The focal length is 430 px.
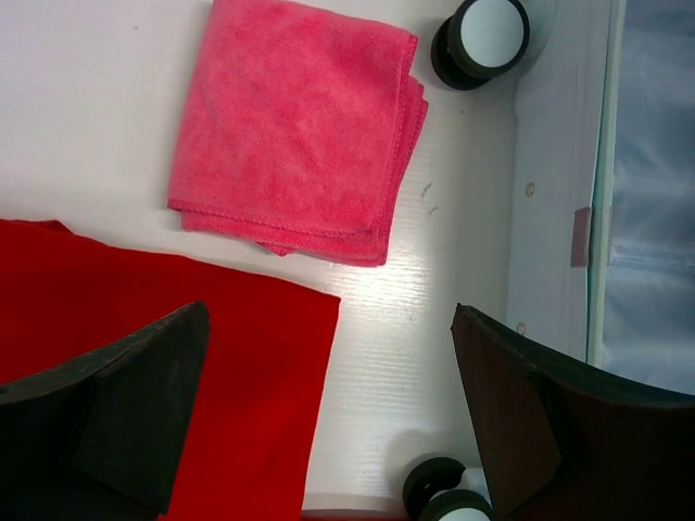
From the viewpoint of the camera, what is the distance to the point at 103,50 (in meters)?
0.284

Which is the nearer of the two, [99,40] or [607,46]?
[607,46]

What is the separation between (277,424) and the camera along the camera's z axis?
0.879 feet

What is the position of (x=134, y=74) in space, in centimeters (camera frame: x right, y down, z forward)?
(-14.8, -12.7, 28.7)

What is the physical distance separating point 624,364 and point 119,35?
44.5cm

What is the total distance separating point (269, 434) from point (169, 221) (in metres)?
0.156

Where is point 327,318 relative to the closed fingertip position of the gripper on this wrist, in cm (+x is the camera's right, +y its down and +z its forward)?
(-1.0, 2.1, 14.6)

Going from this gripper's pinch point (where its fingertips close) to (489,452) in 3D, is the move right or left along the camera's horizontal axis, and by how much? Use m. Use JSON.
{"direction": "right", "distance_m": 0.043}

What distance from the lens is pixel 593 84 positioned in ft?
0.750

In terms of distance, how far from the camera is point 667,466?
55mm

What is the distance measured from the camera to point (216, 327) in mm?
279

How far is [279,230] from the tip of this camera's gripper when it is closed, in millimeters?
132

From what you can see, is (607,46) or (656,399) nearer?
(656,399)

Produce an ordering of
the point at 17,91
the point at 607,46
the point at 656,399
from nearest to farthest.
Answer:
1. the point at 656,399
2. the point at 607,46
3. the point at 17,91

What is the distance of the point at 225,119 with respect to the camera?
268 mm

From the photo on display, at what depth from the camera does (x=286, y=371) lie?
280 mm

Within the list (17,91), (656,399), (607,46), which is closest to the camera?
(656,399)

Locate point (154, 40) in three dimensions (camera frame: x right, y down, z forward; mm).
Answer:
(-136, -152, 290)

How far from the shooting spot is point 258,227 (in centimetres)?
26.8

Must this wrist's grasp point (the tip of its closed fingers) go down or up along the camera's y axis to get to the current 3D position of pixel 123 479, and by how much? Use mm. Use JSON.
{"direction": "down", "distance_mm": 29}

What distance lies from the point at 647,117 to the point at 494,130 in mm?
126

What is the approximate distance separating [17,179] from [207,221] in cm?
13.0

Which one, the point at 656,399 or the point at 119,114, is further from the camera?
the point at 119,114

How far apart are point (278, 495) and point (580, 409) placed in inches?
9.13

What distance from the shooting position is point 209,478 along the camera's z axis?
0.833 ft

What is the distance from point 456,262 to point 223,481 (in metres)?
0.218

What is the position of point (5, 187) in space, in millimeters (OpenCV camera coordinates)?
(-224, -48, 272)
